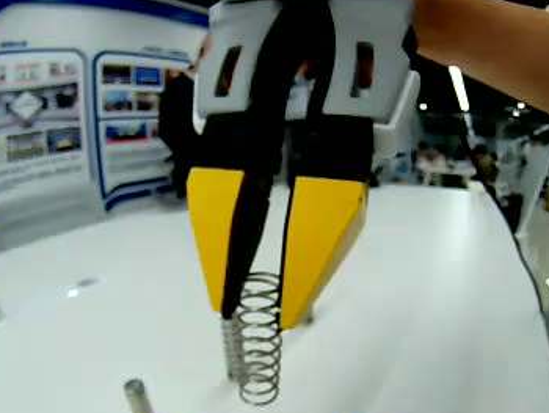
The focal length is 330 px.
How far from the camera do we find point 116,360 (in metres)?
0.25

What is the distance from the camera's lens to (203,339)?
0.946 feet

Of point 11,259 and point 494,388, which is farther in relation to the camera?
point 11,259

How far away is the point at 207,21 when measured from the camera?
284.9 centimetres

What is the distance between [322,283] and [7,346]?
37.3cm

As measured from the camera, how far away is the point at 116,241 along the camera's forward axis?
0.74m

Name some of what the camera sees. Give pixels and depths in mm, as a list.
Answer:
- bare pin (138, 399): 136 mm

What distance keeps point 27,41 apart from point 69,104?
0.59 m

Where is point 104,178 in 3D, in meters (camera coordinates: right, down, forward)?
(-1.194, -0.242, 2.145)

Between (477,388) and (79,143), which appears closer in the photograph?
(477,388)

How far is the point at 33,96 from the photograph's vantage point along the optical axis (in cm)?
165.2

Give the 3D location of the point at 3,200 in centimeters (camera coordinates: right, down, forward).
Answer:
(-162.3, -12.8, 153.4)

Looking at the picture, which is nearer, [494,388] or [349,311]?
[494,388]

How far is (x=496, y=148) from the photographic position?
3789 mm

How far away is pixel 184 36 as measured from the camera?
264.5cm

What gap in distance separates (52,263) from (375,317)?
628 mm

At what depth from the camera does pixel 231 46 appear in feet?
0.40

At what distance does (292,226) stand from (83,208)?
1.15 meters
